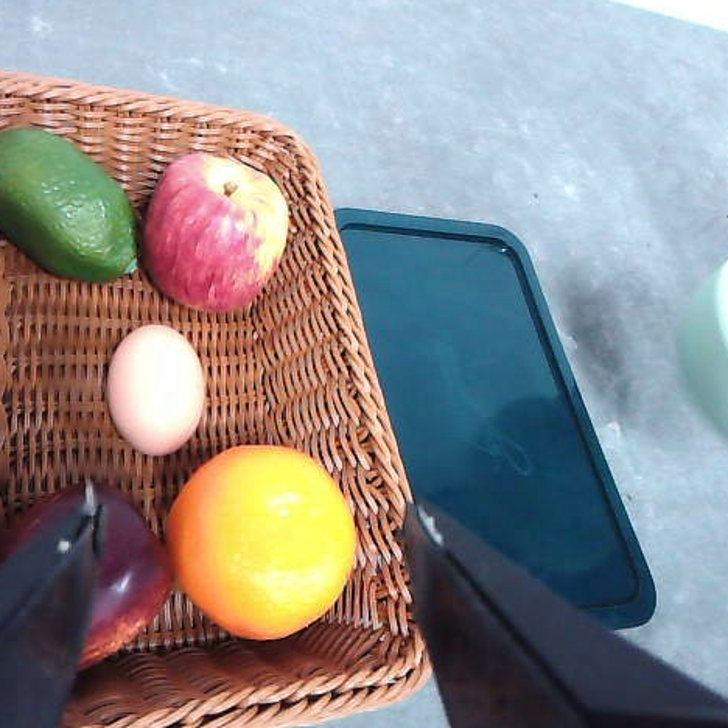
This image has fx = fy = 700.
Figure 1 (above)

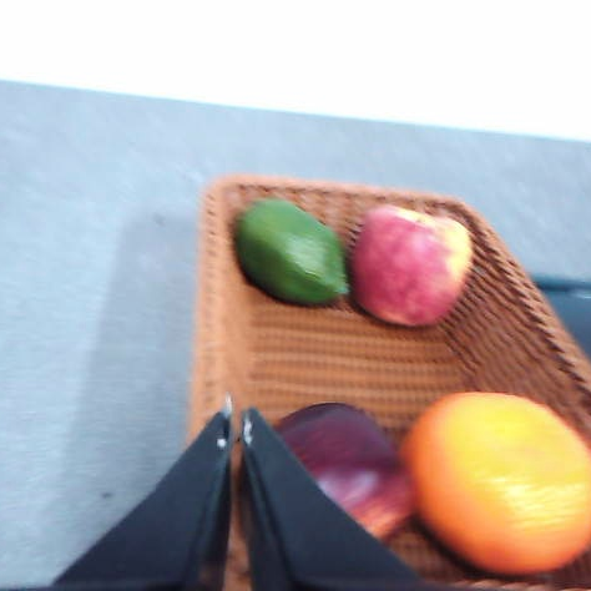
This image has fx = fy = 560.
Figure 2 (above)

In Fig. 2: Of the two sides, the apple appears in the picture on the right.
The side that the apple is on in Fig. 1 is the left.
